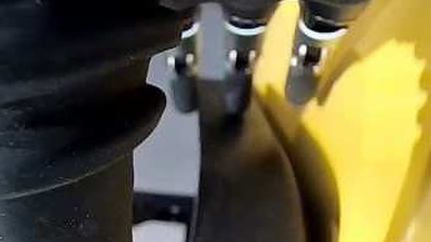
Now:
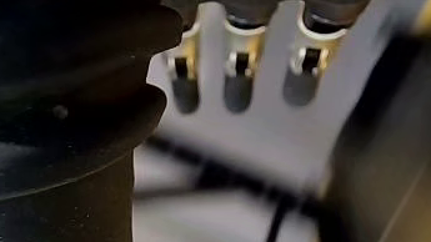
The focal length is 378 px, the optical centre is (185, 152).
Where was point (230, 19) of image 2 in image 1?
on the gripper
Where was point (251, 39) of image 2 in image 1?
on the gripper
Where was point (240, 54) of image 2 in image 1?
on the gripper
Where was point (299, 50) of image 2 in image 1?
on the gripper
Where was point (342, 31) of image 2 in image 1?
on the gripper
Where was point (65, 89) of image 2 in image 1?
on the gripper
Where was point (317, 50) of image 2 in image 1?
on the gripper
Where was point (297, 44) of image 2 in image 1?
on the gripper
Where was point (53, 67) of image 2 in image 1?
on the gripper
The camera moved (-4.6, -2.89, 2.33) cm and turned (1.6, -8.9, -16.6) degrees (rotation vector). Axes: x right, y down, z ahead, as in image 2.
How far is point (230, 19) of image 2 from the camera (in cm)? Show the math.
Match in image 1: it moves with the camera, so can't triangulate
Depth by eye ≈ 14.1 cm
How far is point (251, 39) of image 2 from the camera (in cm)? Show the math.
Match in image 1: it moves with the camera, so can't triangulate
Depth by eye ≈ 15.6 cm
